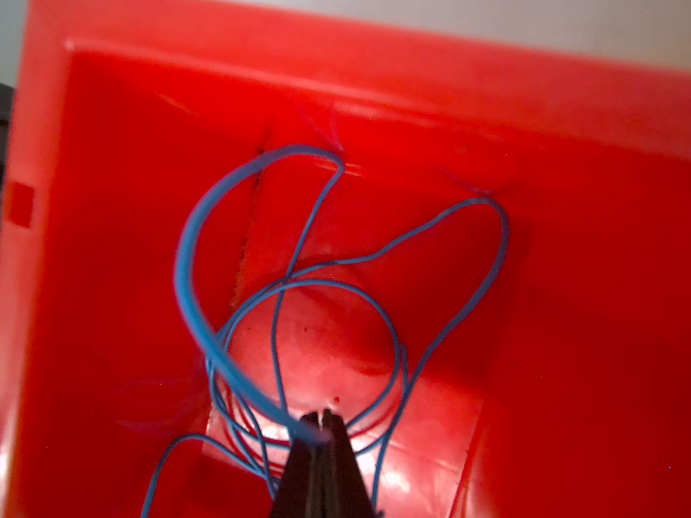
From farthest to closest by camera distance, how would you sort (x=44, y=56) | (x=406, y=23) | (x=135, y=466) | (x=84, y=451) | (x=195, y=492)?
(x=195, y=492) > (x=406, y=23) > (x=135, y=466) > (x=84, y=451) > (x=44, y=56)

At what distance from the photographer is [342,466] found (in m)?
0.074

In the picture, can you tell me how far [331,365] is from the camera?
12.6 cm

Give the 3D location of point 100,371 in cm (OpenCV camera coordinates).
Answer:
(-5.3, 2.3, 6.8)

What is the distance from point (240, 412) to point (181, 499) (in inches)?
1.48

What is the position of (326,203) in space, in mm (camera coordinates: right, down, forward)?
(-7, -19, 119)

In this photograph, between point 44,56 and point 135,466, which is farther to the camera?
point 135,466

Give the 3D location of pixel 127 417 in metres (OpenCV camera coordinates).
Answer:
(-0.056, 0.038, 0.081)

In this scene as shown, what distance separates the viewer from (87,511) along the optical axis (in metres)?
0.075

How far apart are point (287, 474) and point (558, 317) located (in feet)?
0.307

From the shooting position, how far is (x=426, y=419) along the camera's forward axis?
0.124 metres

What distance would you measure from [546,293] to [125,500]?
0.138 meters

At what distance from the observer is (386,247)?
0.118m

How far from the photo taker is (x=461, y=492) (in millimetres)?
125

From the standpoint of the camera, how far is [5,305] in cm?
5.1

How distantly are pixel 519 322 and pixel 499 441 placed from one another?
40 mm

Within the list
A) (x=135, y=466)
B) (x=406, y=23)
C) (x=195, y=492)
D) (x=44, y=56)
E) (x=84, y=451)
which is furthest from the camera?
(x=195, y=492)

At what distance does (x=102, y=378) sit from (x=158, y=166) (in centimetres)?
4.5

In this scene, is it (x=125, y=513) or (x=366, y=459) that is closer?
(x=125, y=513)

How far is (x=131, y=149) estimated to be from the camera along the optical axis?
0.060 meters

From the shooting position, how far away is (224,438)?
0.434 feet

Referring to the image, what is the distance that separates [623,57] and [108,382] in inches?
6.56

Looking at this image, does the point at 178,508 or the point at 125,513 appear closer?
the point at 125,513
